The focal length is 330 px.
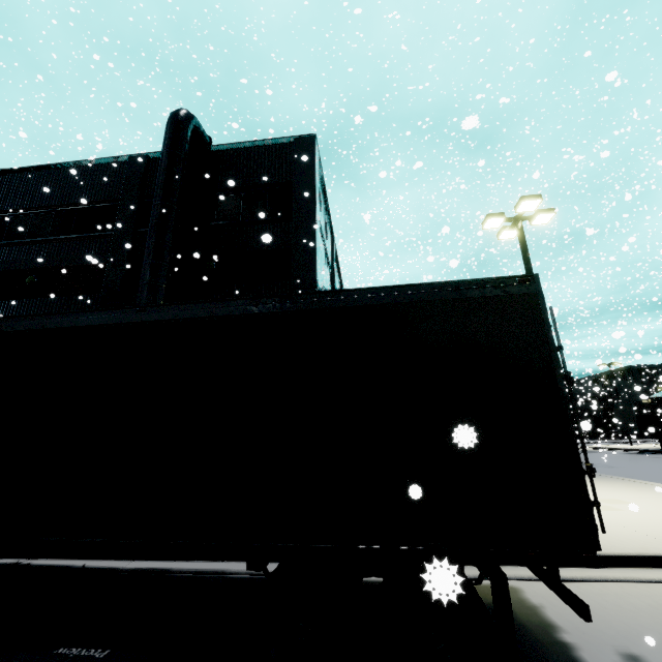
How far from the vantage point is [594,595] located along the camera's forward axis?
480 centimetres

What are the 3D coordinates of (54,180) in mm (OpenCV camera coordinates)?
(-13440, -7311, 16078)

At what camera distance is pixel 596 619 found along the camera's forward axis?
4.20 m

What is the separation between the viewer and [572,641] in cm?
376

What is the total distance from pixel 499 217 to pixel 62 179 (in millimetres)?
19896

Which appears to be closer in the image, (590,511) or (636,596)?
(590,511)

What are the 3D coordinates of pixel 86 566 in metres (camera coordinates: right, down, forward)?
(-4.56, 4.39, 6.17)

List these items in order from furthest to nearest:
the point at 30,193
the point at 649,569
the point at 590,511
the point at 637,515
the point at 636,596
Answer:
1. the point at 30,193
2. the point at 637,515
3. the point at 649,569
4. the point at 636,596
5. the point at 590,511

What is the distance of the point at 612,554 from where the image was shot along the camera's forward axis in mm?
5594

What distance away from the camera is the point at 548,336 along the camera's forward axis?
11.6 ft

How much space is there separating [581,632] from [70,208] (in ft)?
69.3

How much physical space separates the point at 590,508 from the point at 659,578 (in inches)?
160

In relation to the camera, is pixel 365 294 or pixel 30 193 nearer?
pixel 365 294

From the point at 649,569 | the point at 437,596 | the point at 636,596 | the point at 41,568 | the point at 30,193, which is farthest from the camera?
the point at 30,193

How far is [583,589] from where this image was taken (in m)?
4.98

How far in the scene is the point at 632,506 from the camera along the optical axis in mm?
7164

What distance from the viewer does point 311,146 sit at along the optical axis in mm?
14672

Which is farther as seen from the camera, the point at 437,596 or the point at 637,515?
the point at 637,515

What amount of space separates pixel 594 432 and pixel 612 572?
78862 mm

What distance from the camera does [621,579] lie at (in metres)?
5.17

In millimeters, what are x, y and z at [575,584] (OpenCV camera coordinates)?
(3782, 3926, 5117)

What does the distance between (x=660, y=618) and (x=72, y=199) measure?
22.2m

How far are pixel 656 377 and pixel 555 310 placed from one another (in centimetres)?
9727
